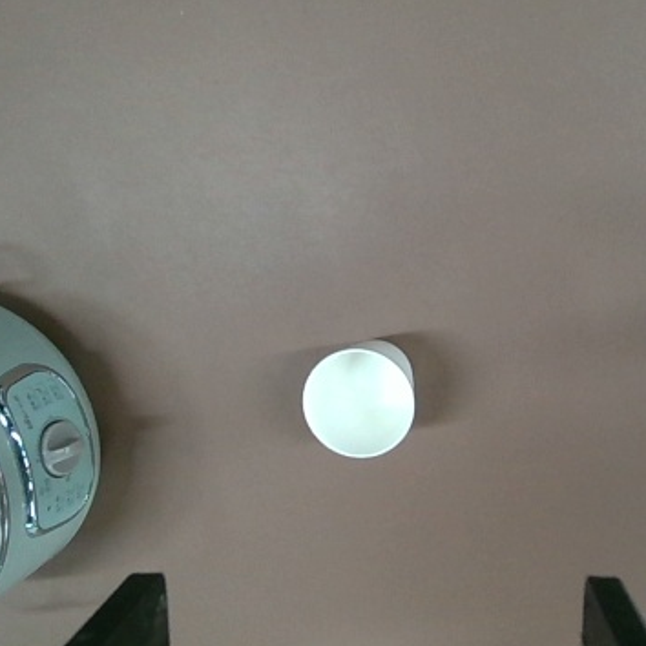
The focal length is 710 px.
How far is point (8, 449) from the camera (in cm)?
46.9
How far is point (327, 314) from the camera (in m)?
0.56
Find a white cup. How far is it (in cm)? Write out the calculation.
Location: (360, 393)
Endpoints: (358, 343), (358, 457)
Size in the image = 457 - 343 = 114 px
Actual size ≈ 7.9 cm
Depth = focal length · actual size / size in the image = 710 · 7.9 / 114 = 49.2 cm
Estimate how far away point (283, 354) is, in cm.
56.6
